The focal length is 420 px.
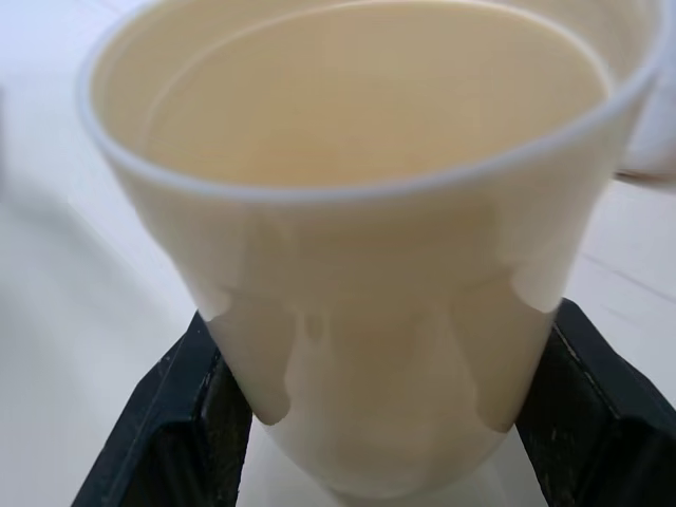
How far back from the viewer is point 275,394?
0.223 feet

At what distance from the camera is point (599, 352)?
6.4cm

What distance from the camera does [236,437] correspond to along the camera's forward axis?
69mm

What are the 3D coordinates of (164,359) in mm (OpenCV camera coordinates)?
(-26, 17, 66)

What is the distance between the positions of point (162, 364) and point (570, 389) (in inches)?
2.53

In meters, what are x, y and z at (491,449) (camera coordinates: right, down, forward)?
(0.030, 0.037, 0.076)

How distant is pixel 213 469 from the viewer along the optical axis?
0.062 metres

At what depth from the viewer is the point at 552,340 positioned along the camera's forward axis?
68mm

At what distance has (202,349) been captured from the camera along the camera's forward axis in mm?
67

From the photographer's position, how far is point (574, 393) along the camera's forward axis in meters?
0.064

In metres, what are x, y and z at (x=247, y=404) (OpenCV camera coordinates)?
(-0.014, 0.026, 0.072)

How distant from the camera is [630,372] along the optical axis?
60mm

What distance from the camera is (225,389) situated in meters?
0.065
